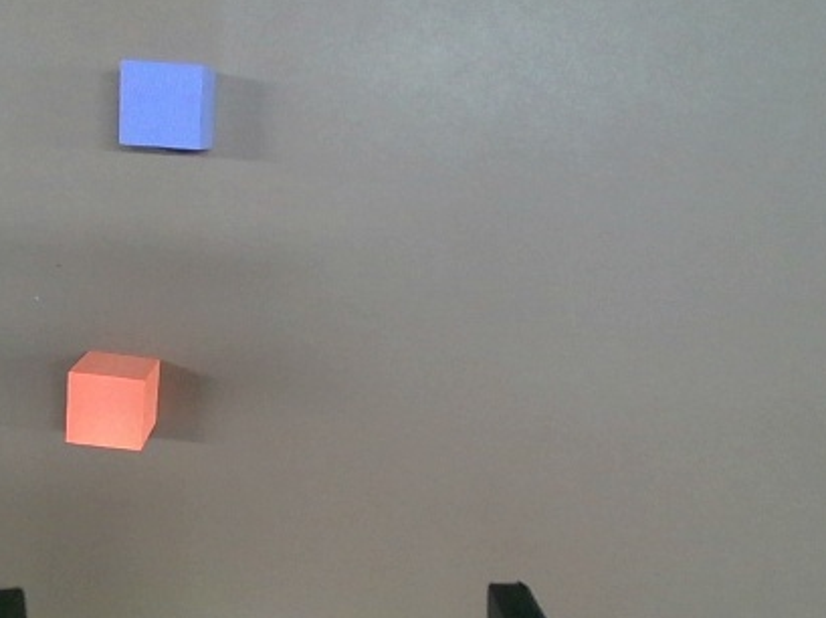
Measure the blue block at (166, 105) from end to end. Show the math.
Real size ≈ 6.8 cm
Endpoints: (119, 103), (212, 107)
Size in the image = sqrt((212 - 119)^2 + (107 - 103)^2) = 93 px
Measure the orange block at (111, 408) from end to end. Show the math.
Real size ≈ 7.8 cm
Endpoints: (108, 447), (116, 355)
Size in the image = sqrt((116 - 108)^2 + (447 - 355)^2) = 92 px
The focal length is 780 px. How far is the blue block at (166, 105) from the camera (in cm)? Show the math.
Distance from the camera = focal length * real size / size in the image = 780 * 6.8 / 93 = 57.0 cm
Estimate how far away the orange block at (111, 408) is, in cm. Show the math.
Distance from the camera = focal length * real size / size in the image = 780 * 7.8 / 92 = 66.1 cm
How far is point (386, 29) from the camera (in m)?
0.61
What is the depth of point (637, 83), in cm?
60.8
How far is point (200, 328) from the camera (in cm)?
66.9
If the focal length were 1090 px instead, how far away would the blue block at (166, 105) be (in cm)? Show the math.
Distance from the camera = focal length * real size / size in the image = 1090 * 6.8 / 93 = 79.7 cm
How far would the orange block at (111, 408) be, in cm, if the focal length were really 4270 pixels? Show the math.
Distance from the camera = focal length * real size / size in the image = 4270 * 7.8 / 92 = 362.0 cm
